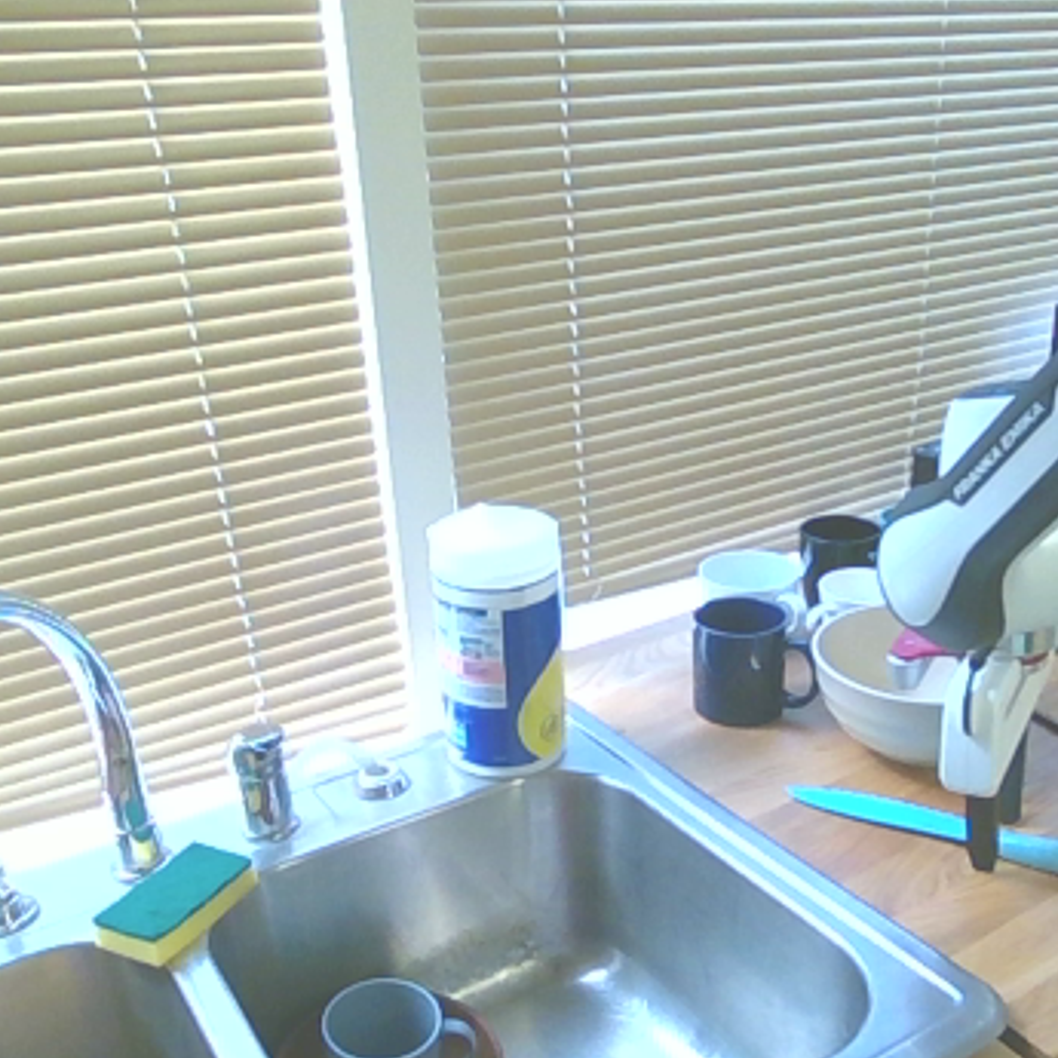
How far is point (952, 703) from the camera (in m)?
0.789
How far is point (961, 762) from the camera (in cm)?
79.2
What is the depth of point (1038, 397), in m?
0.593
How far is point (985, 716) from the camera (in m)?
0.778
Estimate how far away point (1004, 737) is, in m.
0.807
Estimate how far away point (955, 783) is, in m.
0.800
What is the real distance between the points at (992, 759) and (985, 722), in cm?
2.5
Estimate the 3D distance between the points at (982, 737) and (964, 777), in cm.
3.1
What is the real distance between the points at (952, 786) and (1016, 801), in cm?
16.2
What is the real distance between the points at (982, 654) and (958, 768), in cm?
7.5
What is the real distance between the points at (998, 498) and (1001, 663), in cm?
21.8
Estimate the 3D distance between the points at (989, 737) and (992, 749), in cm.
0.9
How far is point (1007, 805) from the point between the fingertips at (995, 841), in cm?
3.8
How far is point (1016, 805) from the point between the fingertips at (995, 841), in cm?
3.9
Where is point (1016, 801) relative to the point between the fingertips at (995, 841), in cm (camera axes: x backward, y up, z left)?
-1.8, 2.7, -2.3
